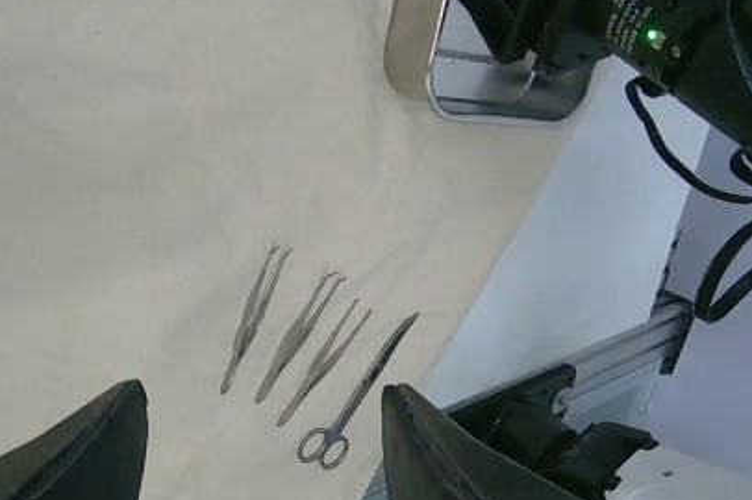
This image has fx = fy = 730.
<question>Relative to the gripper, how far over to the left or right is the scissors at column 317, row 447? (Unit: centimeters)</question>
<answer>2cm to the right</answer>
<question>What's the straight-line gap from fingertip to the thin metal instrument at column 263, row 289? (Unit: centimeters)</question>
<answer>29cm</answer>
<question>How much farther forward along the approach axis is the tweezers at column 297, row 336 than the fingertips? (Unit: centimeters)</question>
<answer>21cm</answer>
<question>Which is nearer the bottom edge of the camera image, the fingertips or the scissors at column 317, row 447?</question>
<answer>the scissors at column 317, row 447</answer>
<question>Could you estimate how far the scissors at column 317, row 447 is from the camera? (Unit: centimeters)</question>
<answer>54cm</answer>
